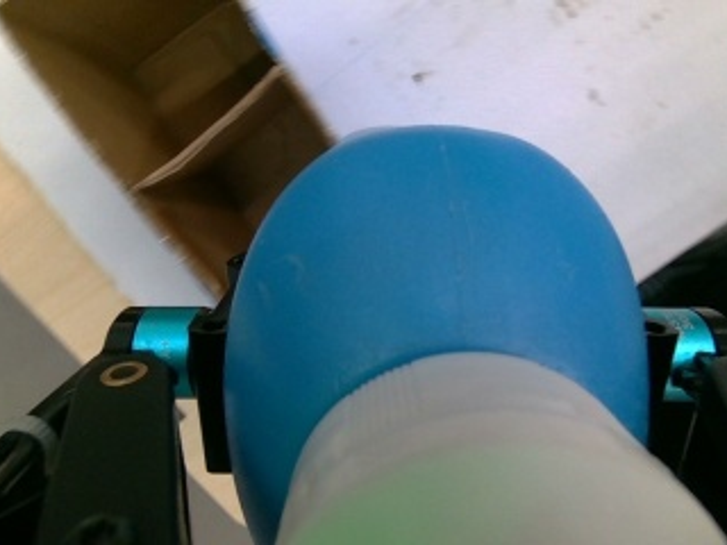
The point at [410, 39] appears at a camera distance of 0.39 m.
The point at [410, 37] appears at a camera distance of 0.39 m.
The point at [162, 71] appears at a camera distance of 0.38 m.
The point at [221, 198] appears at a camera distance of 0.37 m.
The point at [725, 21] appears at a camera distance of 0.38 m.
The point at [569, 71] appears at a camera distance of 0.39 m.
